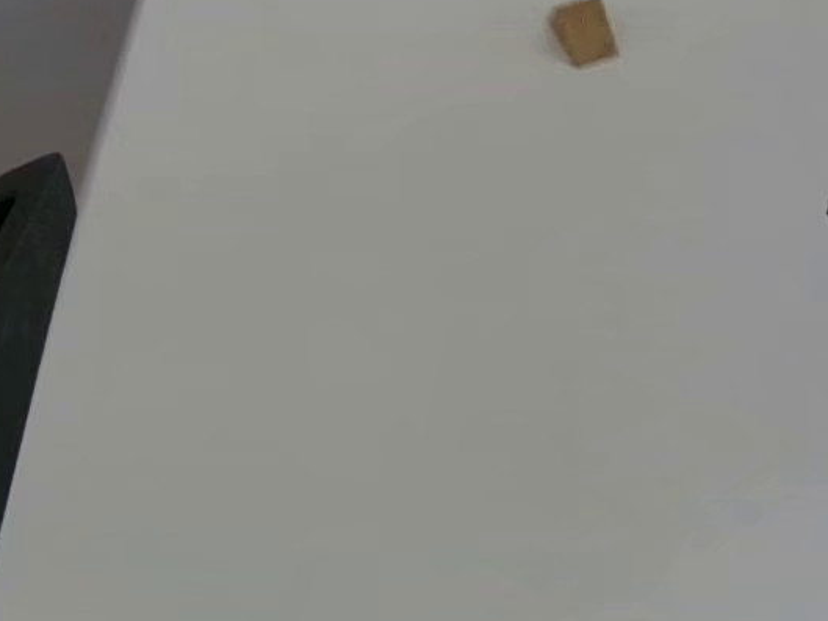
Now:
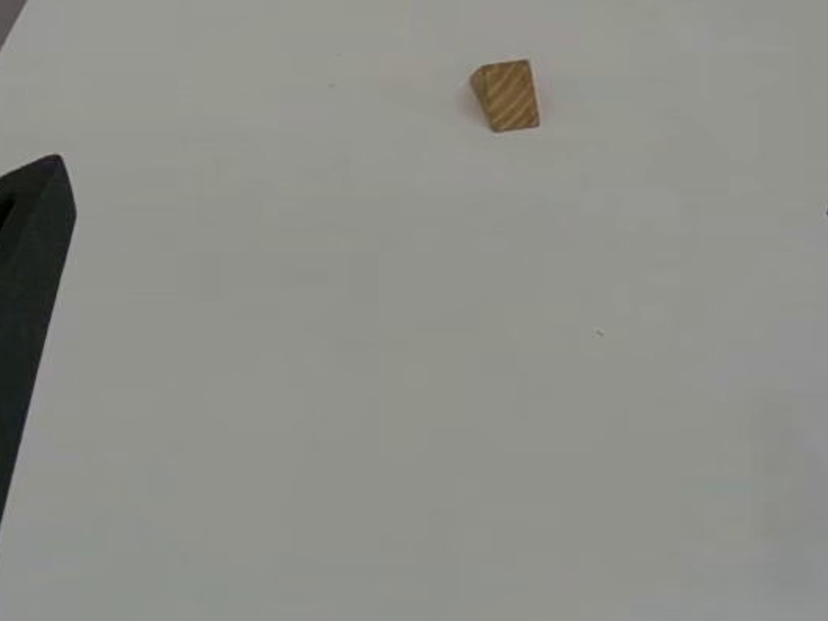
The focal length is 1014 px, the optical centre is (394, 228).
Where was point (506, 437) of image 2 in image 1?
[613, 350]
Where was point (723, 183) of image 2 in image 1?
[799, 83]
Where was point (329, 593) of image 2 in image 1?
[472, 504]
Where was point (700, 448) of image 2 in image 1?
[794, 337]
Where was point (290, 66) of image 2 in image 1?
[377, 36]
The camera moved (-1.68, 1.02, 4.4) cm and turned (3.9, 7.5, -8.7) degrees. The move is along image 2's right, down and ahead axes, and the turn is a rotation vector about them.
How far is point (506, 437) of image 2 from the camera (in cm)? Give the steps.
Match in image 1: (613, 350)
Lens distortion: small
Corrected for the turn = (613, 350) rotated by (-3.9, -7.5, 8.7) degrees = (453, 439)
Disparity in x = 453 - 506 = -53 px
Pixels from centre = 453 - 394 = 59 px
Depth = (focal length × move right - pixels from centre × move ahead) / disparity = (1014 × (-1.68) - 59 × 4.4) / (-53) = (-1703.52 - 259.6) / (-53) = -1963.12 / (-53) = 37.0 cm
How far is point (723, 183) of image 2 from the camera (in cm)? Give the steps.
Match in image 1: (799, 83)
Lens distortion: small
Corrected for the turn = (799, 83) rotated by (-3.9, -7.5, 8.7) degrees = (662, 207)
Disparity in x = 662 - 723 = -61 px
Pixels from centre = 662 - 394 = 268 px
Depth = (focal length × move right - pixels from centre × move ahead) / disparity = (1014 × (-1.68) - 268 × 4.4) / (-61) = (-1703.52 - 1179.2) / (-61) = -2882.72 / (-61) = 47.3 cm
